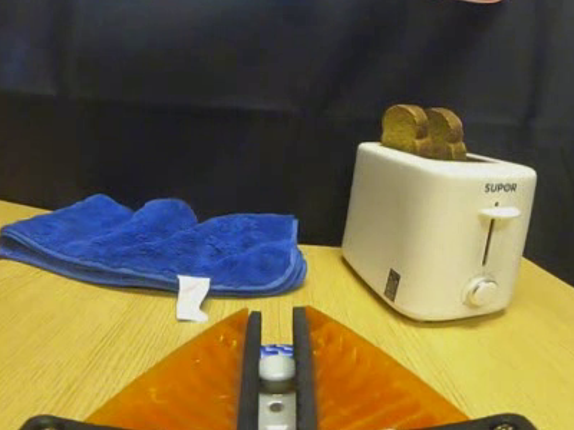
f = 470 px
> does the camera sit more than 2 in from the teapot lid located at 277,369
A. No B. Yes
B
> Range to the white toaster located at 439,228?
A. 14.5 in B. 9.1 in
A
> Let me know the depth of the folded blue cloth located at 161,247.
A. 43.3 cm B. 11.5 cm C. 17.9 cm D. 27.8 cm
A
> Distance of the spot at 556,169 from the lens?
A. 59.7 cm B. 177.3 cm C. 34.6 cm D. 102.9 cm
A
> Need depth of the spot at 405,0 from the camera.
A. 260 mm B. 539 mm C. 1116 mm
B
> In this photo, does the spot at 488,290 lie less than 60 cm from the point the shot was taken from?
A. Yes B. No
A
